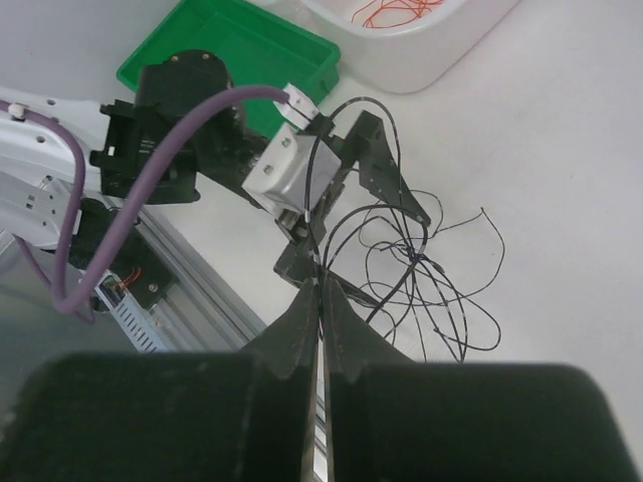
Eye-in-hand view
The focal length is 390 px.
Question: Which sits in front relative to the camera, the surface at column 381, row 35 or the surface at column 618, row 16?
Answer: the surface at column 381, row 35

Question: Find the distance between the surface at column 590, row 272 and the camera.
Answer: ~18.5 in

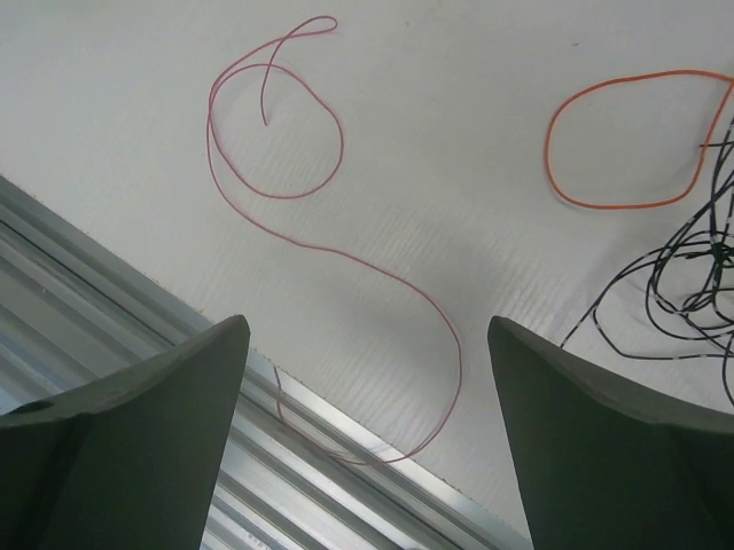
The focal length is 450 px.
Question: Find the distance between the surface at column 174, row 276 and the camera.
Answer: ~11.8 in

